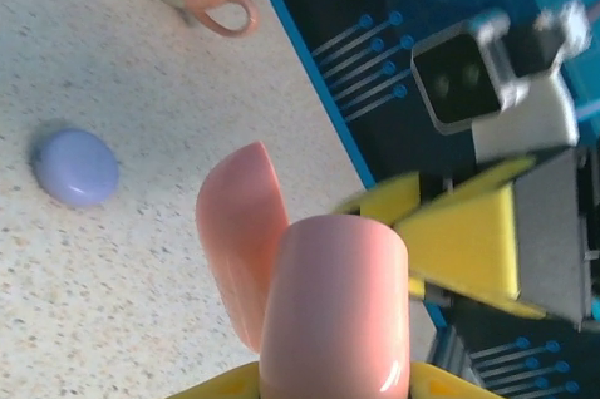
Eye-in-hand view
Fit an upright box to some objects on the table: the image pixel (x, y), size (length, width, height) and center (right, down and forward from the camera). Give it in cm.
purple round lid: [77, 168]; [4.5, 4.1, 1.9]; [-13.6, -1.6, 30.2] cm

